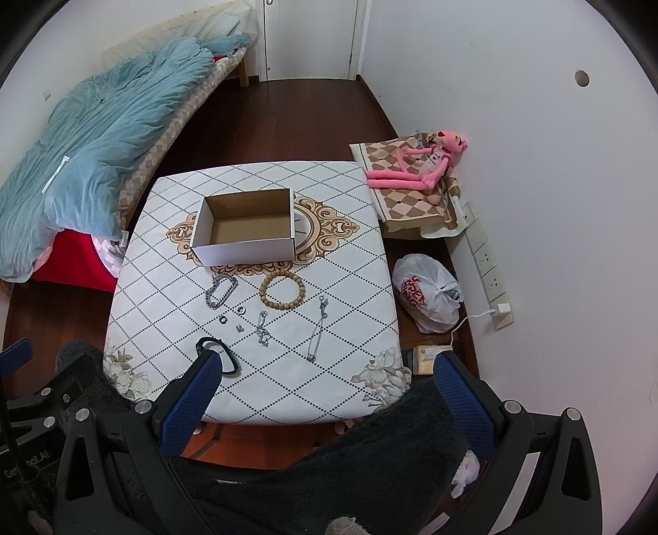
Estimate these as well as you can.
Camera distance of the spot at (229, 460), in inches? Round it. 24in
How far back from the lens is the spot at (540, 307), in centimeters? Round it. 47cm
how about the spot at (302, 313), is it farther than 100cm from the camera no
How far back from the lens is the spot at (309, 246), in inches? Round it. 19in
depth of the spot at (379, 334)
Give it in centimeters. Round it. 40cm
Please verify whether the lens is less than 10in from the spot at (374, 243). no
